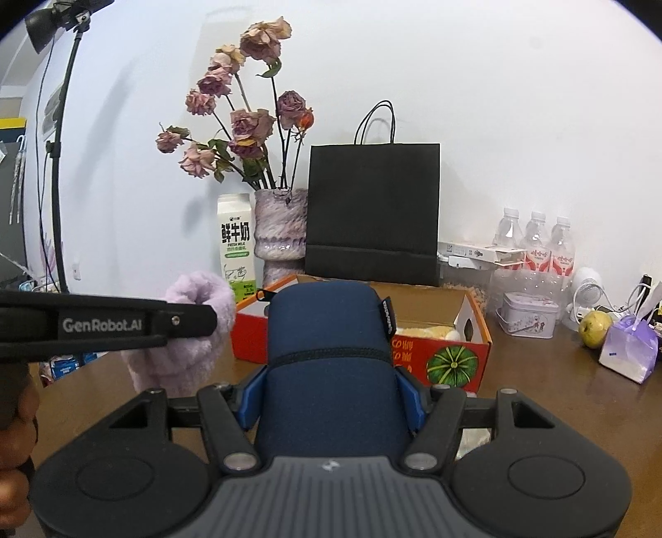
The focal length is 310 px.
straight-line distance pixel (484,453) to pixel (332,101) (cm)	73.6
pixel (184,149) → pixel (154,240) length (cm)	32.4
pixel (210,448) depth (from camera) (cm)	6.0
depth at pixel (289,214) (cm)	59.3
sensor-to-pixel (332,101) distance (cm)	60.5
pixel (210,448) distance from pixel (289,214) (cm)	57.2
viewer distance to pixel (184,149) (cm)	77.0
